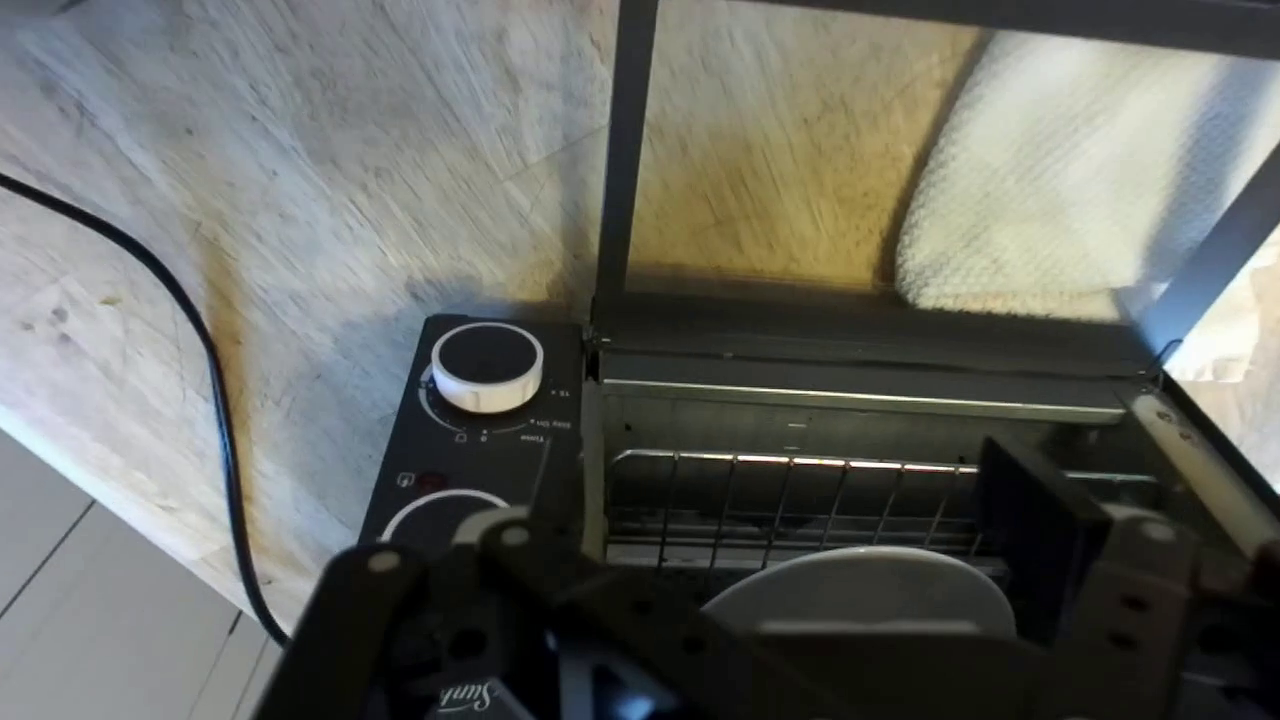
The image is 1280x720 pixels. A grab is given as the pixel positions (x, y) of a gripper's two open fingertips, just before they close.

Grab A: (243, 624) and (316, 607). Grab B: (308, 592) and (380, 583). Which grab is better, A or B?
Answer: A

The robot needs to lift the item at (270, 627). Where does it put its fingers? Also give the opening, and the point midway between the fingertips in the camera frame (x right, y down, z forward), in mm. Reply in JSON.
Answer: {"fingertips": [[231, 587], [278, 580]], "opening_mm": 28, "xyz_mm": [-228, 128, 429]}

